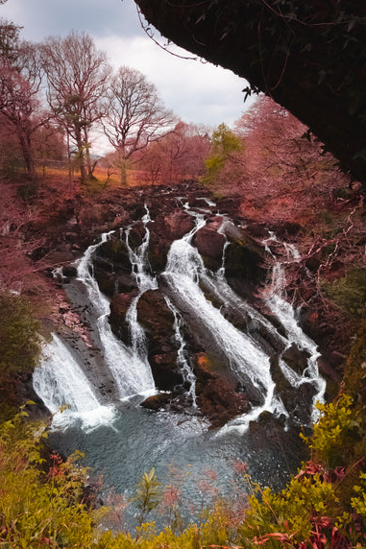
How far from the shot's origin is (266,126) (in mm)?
15773

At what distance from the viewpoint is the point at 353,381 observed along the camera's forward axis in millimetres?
2502

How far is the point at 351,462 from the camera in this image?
85.3 inches

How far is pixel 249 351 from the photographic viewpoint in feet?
37.0

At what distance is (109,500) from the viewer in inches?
245

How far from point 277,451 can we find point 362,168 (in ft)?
26.8

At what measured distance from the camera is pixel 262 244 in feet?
50.2

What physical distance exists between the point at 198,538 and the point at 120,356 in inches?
367

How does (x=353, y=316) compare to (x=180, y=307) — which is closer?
(x=353, y=316)

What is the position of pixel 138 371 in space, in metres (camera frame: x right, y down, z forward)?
(-1.60, 3.47, 11.00)

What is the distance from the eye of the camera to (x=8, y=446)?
564 centimetres

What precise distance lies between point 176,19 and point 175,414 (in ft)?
30.8

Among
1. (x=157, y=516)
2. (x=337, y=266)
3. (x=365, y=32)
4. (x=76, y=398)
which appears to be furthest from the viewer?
(x=337, y=266)

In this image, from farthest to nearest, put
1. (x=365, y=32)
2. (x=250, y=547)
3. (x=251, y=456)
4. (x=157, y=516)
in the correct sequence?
1. (x=251, y=456)
2. (x=157, y=516)
3. (x=250, y=547)
4. (x=365, y=32)

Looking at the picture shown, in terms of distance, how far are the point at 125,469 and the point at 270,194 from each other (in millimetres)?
9161

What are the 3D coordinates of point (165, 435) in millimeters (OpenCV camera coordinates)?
(-500, 4418, 8531)

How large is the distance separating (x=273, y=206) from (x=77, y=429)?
10943mm

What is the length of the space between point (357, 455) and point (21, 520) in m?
2.39

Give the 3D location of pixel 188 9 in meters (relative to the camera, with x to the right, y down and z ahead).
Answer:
(0.03, -1.72, 2.01)

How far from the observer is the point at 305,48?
177 centimetres

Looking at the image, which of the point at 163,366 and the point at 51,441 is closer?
the point at 51,441

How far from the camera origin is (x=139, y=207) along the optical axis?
2039 cm

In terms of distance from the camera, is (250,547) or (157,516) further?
(157,516)
